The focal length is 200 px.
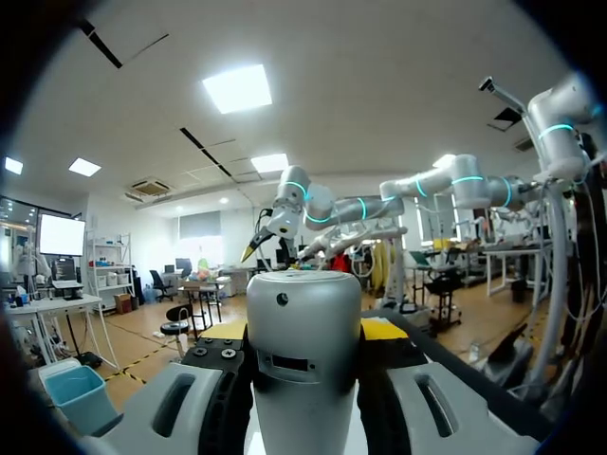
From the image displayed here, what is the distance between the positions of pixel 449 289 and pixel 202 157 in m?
3.91

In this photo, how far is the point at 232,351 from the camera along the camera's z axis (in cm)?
6.9

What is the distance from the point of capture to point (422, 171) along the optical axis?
3.93 metres

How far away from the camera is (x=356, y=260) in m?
4.21

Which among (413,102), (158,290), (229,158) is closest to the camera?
(413,102)

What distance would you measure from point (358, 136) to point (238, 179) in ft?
8.32

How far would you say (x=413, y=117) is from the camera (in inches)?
82.17

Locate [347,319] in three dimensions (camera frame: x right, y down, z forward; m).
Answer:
(0.015, 0.033, 0.072)

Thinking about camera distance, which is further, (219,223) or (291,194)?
(219,223)

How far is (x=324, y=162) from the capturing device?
11.629 ft

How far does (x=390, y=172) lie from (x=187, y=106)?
3957mm

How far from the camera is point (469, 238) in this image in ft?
12.14

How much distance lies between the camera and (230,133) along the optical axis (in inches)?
88.92

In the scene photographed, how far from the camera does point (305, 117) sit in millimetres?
2166

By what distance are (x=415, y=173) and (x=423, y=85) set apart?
114.89 inches

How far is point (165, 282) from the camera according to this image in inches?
165.98

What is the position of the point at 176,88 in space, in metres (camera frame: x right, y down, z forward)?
(-1.248, -1.389, 1.209)

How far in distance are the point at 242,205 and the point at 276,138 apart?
2813mm

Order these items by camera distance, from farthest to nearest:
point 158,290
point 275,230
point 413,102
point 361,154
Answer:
point 158,290 > point 361,154 > point 413,102 > point 275,230

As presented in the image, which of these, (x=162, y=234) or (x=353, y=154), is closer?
(x=353, y=154)

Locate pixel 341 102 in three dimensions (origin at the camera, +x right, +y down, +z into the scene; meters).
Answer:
(0.385, -1.509, 1.919)

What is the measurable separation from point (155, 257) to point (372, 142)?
226.13 inches
